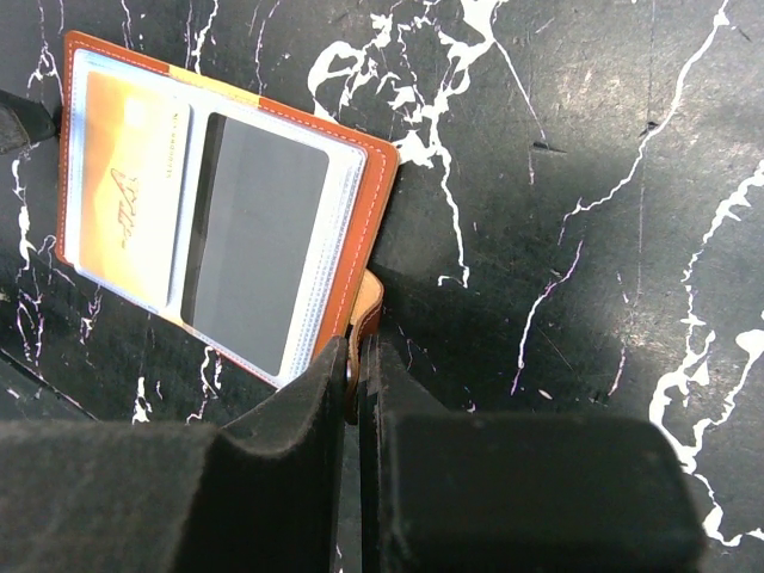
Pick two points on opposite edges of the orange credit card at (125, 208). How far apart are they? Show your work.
True size: about 8.6 cm
Edge pixels: (117, 287), (139, 85)
Size in pixels = sqrt((139 - 117)^2 + (287 - 85)^2) = 203 px
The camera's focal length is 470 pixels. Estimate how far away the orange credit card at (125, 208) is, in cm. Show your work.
Depth = focal length * true size / size in pixels = 470 * 8.6 / 203 = 19.9 cm
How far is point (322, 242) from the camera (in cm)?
16.0
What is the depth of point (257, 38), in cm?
16.5
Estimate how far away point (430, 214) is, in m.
0.15
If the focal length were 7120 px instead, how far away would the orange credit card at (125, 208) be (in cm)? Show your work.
Depth = focal length * true size / size in pixels = 7120 * 8.6 / 203 = 301.6 cm
